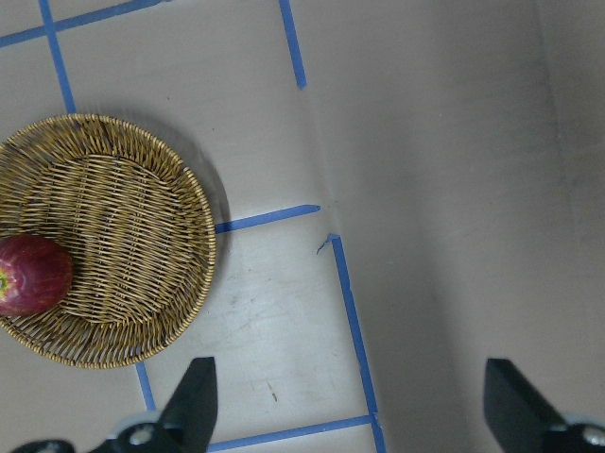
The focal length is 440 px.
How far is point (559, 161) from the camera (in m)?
0.437
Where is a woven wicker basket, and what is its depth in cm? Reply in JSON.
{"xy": [91, 183], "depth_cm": 45.1}
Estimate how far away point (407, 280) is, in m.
0.459
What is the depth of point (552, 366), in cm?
46.7
